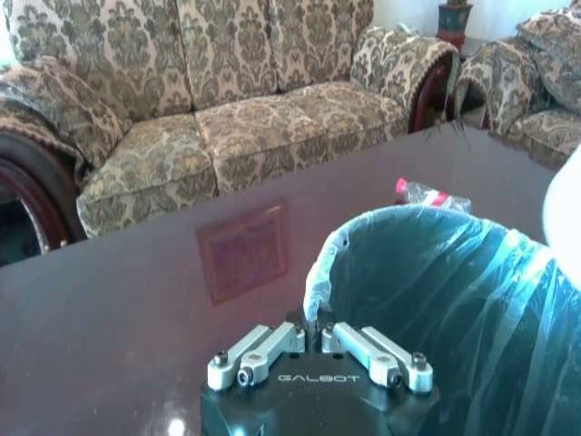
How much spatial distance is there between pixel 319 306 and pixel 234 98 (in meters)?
1.651

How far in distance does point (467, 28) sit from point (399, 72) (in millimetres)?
1668

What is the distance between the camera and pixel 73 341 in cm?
57.1

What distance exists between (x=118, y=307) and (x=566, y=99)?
194.2 cm

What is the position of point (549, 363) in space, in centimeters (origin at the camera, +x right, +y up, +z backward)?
(21.1, -8.9, -24.2)

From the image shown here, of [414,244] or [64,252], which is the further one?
[64,252]

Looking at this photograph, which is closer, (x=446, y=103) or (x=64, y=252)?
(x=64, y=252)

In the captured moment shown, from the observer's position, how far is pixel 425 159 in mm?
1052

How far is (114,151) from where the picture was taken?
128.7 centimetres

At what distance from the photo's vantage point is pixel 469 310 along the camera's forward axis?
28.6 cm

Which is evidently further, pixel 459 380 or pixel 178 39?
pixel 178 39

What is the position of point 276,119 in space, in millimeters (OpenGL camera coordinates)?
(-92, 376, -1468)

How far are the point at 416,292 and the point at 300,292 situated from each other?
0.351 meters

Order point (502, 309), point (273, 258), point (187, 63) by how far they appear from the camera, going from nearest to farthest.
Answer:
point (502, 309)
point (273, 258)
point (187, 63)

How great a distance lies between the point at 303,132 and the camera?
1394mm

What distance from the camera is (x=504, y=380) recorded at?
270 mm

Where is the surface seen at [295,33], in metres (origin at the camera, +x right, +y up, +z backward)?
(0.004, 0.854, -1.794)

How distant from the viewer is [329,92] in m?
1.759

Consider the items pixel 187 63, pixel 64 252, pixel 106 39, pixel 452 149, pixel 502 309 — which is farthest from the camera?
pixel 187 63

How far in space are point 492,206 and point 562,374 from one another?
675 mm

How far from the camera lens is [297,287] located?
64.0 cm

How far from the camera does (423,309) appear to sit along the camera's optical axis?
30.0 cm

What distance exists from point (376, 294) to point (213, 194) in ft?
3.574
